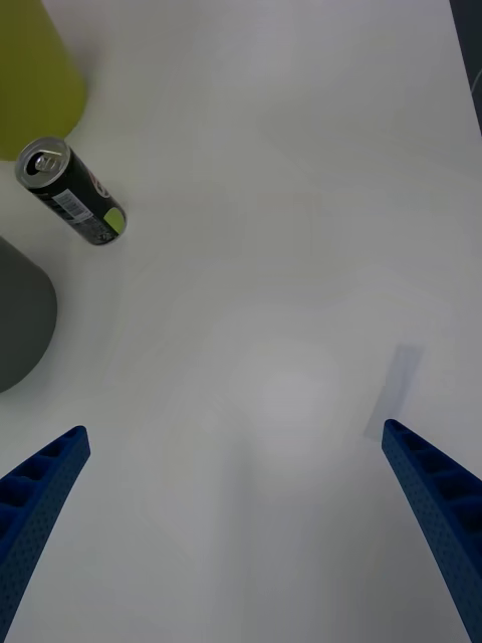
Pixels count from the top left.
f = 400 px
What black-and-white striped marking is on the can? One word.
Barcode

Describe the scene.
An opened dark can stands on a white surface, between a yellow-green container and a dark grey one that are both partly out of view on the left. Two blue gripper fingers reach in from the lower corners, and a faint greyish strip shows on the surface at the right.

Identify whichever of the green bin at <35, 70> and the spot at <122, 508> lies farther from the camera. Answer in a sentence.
Between the green bin at <35, 70> and the spot at <122, 508>, the more distant from the lens is the green bin at <35, 70>.

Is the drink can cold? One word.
Unknown

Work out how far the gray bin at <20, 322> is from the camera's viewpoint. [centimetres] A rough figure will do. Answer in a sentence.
The camera sees the gray bin at <20, 322> at a depth of 36 cm.

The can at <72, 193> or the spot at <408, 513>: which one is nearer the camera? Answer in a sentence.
In the comparison between the can at <72, 193> and the spot at <408, 513>, the closer to the camera is the spot at <408, 513>.

